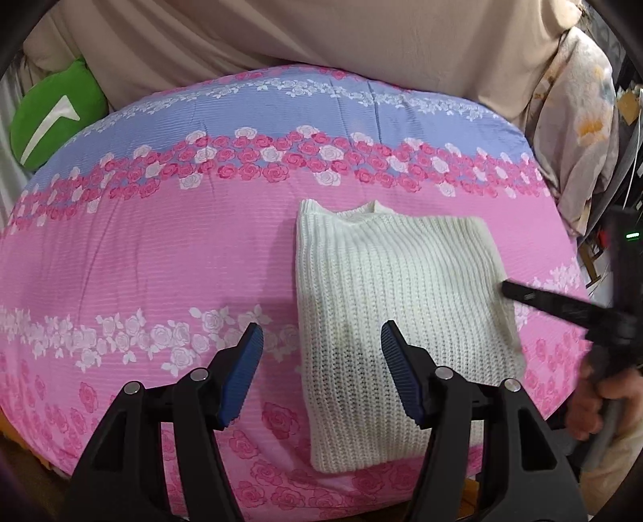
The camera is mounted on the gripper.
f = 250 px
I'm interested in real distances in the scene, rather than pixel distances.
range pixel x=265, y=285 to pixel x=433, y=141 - 40cm.
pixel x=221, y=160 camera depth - 31cm.
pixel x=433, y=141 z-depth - 39cm.
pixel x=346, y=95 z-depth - 42cm.
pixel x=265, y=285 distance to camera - 25cm.
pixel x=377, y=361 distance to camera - 17cm.
